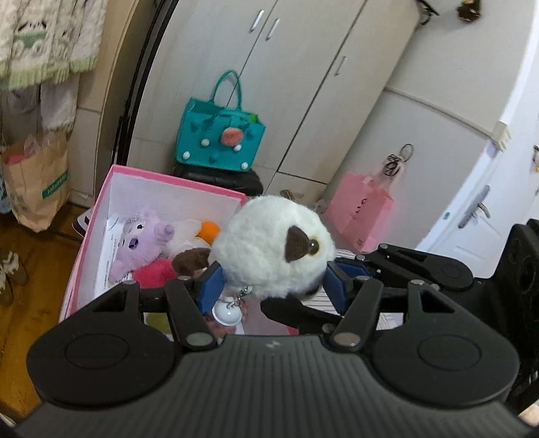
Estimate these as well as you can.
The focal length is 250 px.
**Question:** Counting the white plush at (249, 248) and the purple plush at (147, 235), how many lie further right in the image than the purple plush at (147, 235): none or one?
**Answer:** One

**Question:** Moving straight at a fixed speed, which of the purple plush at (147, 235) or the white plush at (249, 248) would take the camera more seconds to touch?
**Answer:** The purple plush

